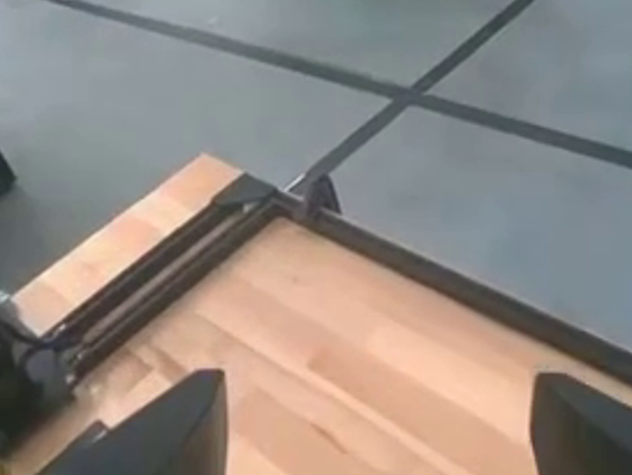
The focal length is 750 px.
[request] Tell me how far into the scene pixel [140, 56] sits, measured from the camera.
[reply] Approximately 12.0 feet
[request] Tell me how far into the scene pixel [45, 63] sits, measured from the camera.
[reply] Approximately 12.6 feet
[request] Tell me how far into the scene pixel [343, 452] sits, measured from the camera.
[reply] Approximately 2.2 feet
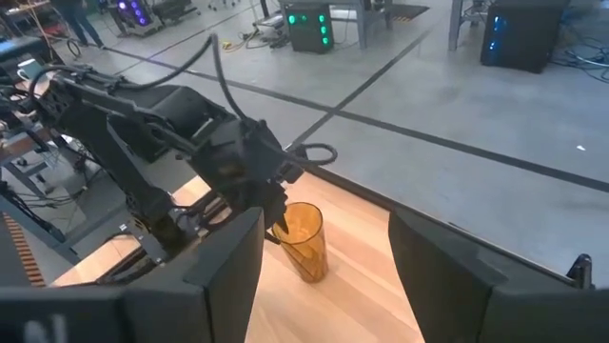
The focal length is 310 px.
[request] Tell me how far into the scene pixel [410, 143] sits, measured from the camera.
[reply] Approximately 7.6 feet
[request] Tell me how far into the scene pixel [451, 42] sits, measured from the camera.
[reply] Approximately 10.8 feet
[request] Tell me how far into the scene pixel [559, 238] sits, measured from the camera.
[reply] Approximately 5.0 feet
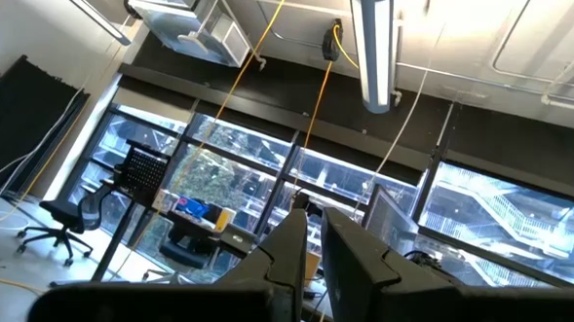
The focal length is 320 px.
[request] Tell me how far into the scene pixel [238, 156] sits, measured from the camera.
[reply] Approximately 12.2 feet
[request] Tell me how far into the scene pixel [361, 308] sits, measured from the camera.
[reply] Approximately 0.2 feet
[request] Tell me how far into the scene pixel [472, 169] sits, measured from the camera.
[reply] Approximately 9.8 feet
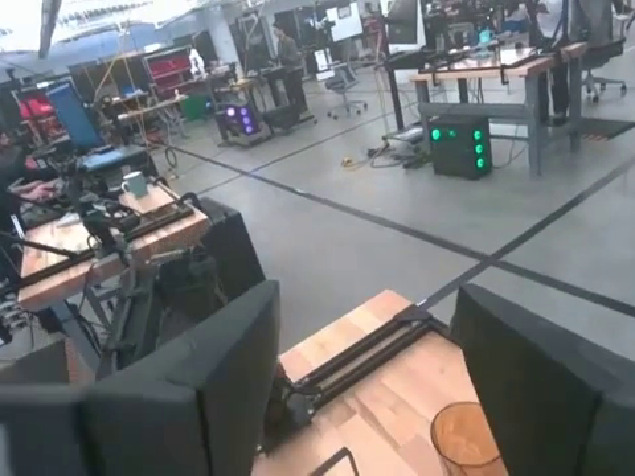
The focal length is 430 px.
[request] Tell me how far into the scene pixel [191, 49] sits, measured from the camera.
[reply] Approximately 19.0 feet
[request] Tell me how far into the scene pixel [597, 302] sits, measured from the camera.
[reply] Approximately 7.1 feet
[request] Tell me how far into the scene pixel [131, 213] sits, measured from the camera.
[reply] Approximately 6.5 feet
